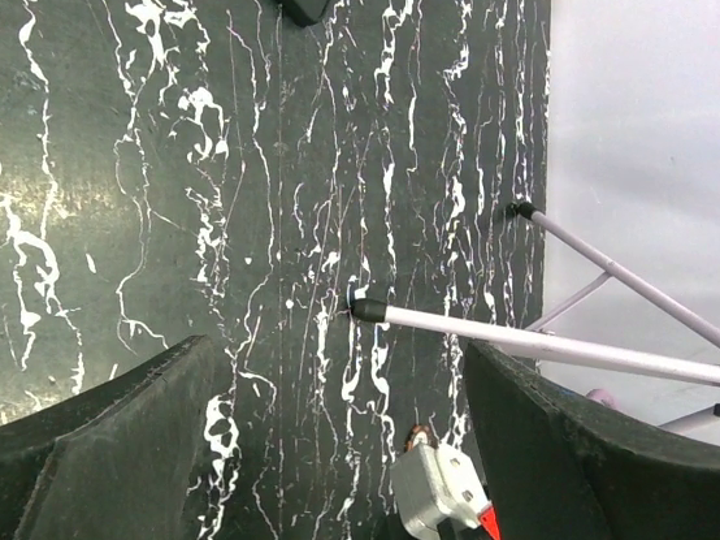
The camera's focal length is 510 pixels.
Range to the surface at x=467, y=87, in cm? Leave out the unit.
55.6
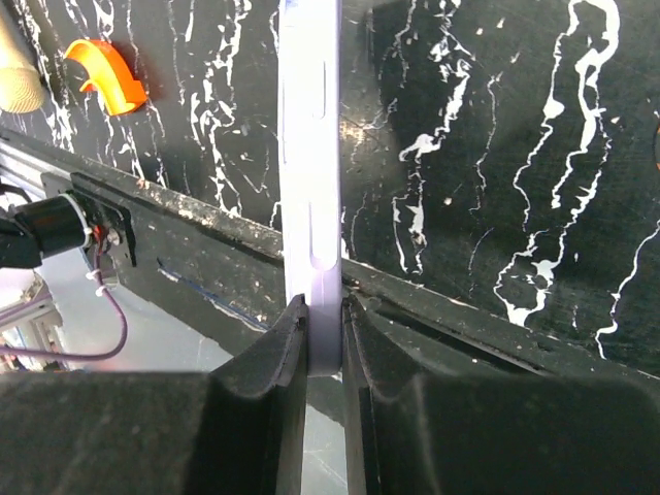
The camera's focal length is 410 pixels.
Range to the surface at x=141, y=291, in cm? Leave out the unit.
46.4
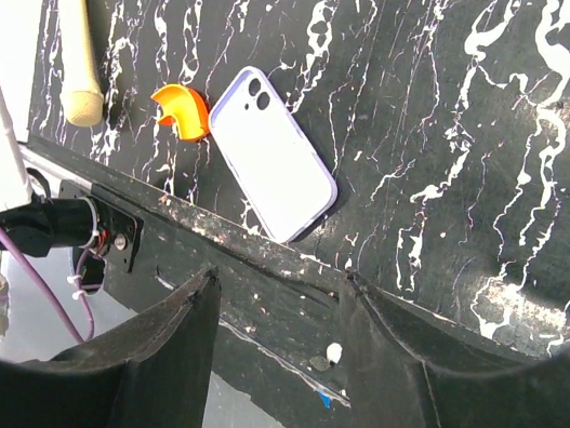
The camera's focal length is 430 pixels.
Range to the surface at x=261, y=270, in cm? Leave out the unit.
38.9
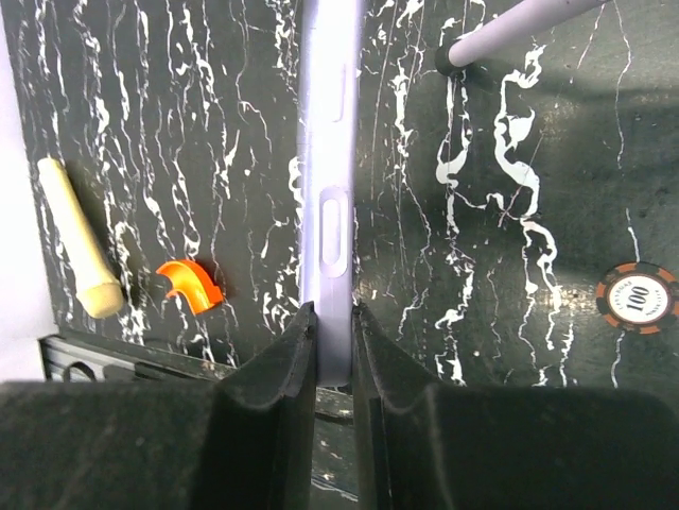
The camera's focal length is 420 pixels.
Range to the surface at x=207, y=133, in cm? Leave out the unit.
40.1
